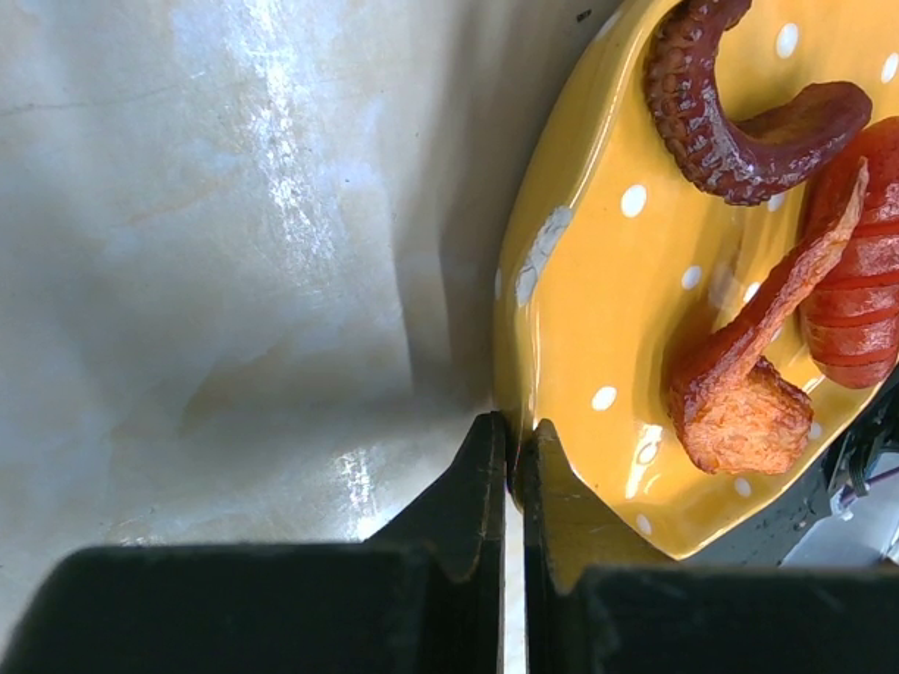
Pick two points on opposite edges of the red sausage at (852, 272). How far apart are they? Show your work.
Real span ≈ 8.1 cm
Opposite edges: (829, 378), (887, 117)
Apparent span = √((887 - 829)² + (378 - 117)²) = 267 px
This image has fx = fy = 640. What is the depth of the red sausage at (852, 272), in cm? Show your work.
Distance from the camera = focal length × real span / apparent span = 640 × 8.1 / 267 = 19.4 cm
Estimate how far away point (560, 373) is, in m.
0.149
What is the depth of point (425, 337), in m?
0.131
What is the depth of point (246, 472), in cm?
11.5
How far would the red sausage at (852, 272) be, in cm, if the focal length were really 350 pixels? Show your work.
Distance from the camera = focal length × real span / apparent span = 350 × 8.1 / 267 = 10.6 cm
